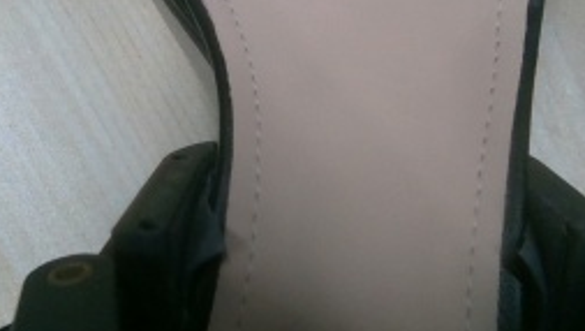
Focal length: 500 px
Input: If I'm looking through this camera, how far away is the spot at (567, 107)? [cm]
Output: 11.1 cm
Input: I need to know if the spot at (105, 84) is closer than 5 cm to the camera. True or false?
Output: false
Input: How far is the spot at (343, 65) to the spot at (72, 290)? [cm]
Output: 5.1 cm
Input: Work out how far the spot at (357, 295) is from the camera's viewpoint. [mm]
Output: 76 mm
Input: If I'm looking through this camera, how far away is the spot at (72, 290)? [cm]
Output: 6.2 cm
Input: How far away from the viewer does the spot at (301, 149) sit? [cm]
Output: 8.1 cm
